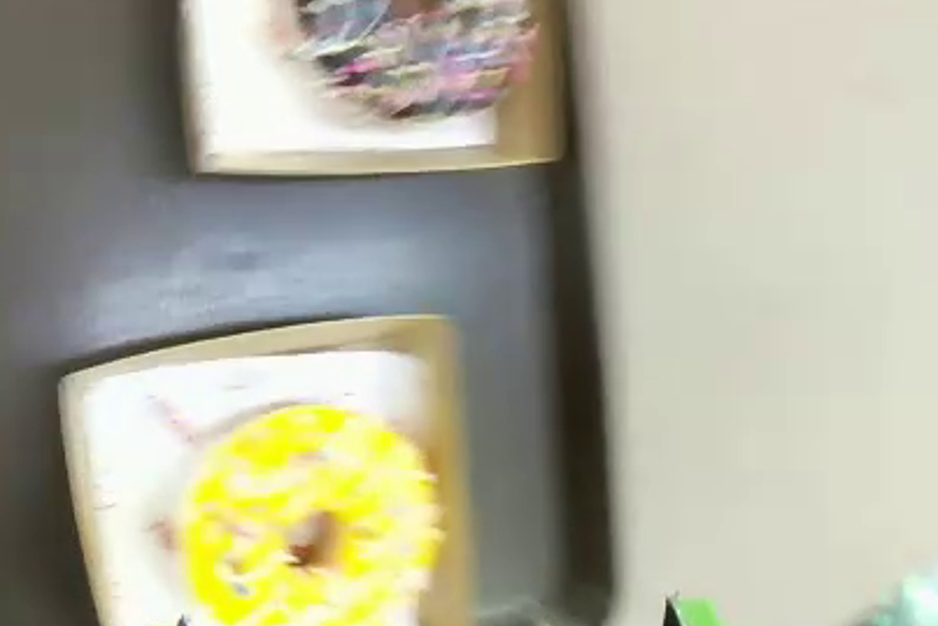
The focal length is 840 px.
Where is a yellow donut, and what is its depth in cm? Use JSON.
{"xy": [313, 508], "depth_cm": 28.6}
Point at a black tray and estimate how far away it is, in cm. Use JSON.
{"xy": [29, 236], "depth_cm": 26.6}
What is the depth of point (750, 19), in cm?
39.6
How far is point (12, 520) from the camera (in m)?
0.272
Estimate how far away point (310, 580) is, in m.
0.291
